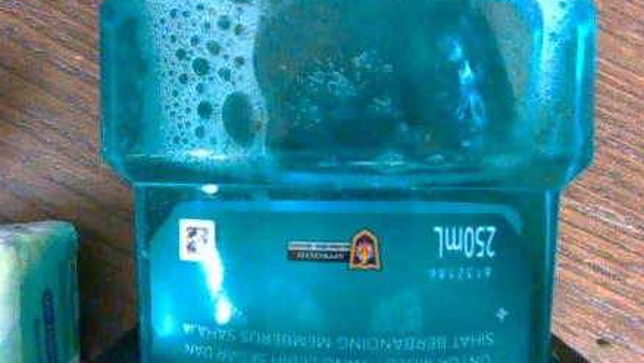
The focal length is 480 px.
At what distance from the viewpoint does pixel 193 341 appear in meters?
0.07

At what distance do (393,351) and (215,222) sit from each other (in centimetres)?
2.8

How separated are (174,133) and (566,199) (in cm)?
8.7

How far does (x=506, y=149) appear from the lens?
6.0 centimetres

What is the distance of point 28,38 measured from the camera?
11.0 centimetres

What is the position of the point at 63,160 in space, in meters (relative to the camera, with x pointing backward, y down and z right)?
(-0.109, -0.005, -0.058)

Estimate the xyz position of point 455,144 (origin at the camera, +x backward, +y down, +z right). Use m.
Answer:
(-0.060, -0.005, 0.017)

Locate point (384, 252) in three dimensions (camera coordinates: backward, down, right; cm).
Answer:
(-6.0, 0.9, 0.8)

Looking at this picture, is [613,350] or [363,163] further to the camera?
[613,350]

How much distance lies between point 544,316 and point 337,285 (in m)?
0.03

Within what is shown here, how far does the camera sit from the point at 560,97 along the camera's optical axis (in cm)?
6.1

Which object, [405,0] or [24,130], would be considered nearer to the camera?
[405,0]

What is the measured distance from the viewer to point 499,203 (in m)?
0.06

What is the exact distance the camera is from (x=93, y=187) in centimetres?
10.9

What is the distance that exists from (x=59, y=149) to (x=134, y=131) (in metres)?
0.06

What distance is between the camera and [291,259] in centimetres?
6.2

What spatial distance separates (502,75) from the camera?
6.0 cm

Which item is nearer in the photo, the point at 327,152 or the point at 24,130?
the point at 327,152

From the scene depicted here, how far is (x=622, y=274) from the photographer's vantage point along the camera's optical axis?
0.11m

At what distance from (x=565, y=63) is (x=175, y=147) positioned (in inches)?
2.06
